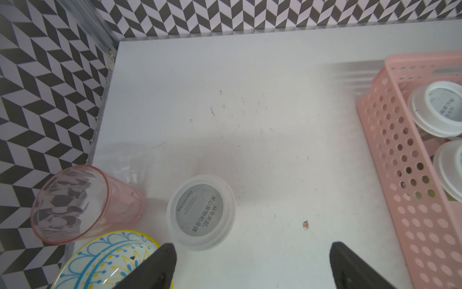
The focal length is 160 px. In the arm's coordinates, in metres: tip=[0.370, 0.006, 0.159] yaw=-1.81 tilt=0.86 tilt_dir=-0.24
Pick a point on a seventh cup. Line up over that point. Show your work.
Seventh cup: pixel (201, 212)
Where the gripper would land: (243, 232)
Gap right in the picture ≈ -0.045 m
Gap up in the picture ≈ 0.021 m
Picture right, in the arm's axes = (cos(yaw), sin(yaw)) = (cos(-1.81), sin(-1.81)) = (-0.237, -0.972)
Picture up, in the arm's axes = (-sin(yaw), cos(yaw)) = (0.972, -0.237)
Move = gap right × picture right + gap up × picture up = -0.045 × (-0.237, -0.972) + 0.021 × (0.972, -0.237) = (0.031, 0.039) m
Goal = tip + move = (0.370, 0.006) + (0.031, 0.039) = (0.401, 0.045) m
Distance to move = √(0.031² + 0.039²) = 0.050 m
Lined up to begin with (within 0.02 m)? 0.050 ≥ 0.02, so no
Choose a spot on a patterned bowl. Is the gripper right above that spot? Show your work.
Patterned bowl: pixel (107, 258)
Where the gripper would land: (243, 232)
Gap right in the picture ≈ -0.165 m
Gap up in the picture ≈ -0.026 m
Picture right, in the arm's axes = (cos(yaw), sin(yaw)) = (cos(-1.81), sin(-1.81)) = (-0.237, -0.972)
Picture up, in the arm's axes = (-sin(yaw), cos(yaw)) = (0.972, -0.237)
Move = gap right × picture right + gap up × picture up = -0.165 × (-0.237, -0.972) + (-0.026) × (0.972, -0.237) = (0.014, 0.167) m
Goal = tip + move = (0.370, 0.006) + (0.014, 0.167) = (0.384, 0.173) m
Distance to move = √(0.014² + 0.167²) = 0.168 m
Lined up (within 0.02 m)? 0.168 ≥ 0.02, so no
